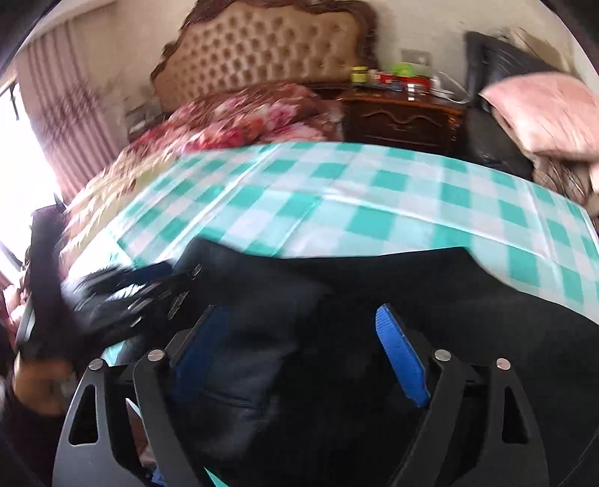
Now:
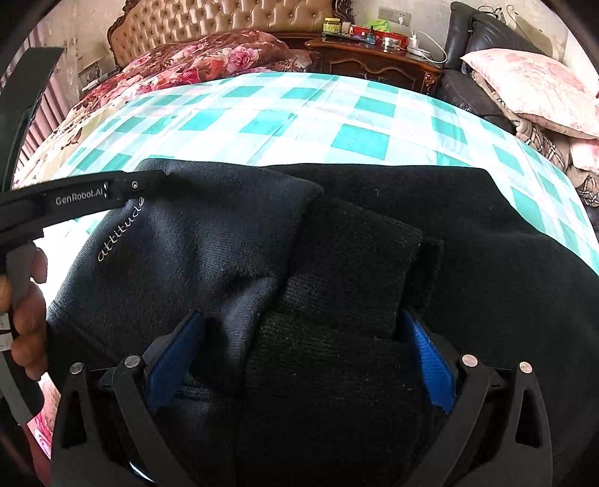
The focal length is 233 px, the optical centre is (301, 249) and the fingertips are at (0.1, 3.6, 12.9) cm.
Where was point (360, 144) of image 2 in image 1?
[370, 227]
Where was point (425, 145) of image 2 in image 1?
[427, 220]
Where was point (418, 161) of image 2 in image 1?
[413, 244]
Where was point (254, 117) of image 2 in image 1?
[288, 199]
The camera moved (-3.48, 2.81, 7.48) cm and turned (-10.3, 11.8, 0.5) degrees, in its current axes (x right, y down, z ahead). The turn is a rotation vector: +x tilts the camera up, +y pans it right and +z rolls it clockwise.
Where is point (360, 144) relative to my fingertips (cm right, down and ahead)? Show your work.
Match in image 1: (370, 227)
Lens distortion: too large to triangulate
Depth ≈ 22.4 cm
Right of the camera ≈ 6.4 cm
Down from the camera ≈ -11.2 cm
Offset = (right, down, depth) − fingertips = (6.4, -11.2, 22.4) − (0.1, 3.6, 12.9) = (6.3, -14.8, 9.5) cm
If I closed now, would that point be between the fingertips? no
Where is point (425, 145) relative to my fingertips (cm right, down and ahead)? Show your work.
Match in image 1: (427, 220)
Lens distortion: too large to triangulate
Depth ≈ 22.7 cm
Right of the camera ≈ 14.8 cm
Down from the camera ≈ -12.3 cm
Offset = (right, down, depth) − fingertips = (14.8, -12.3, 22.7) − (0.1, 3.6, 12.9) = (14.7, -15.9, 9.8) cm
If I closed now, would that point be between the fingertips? no
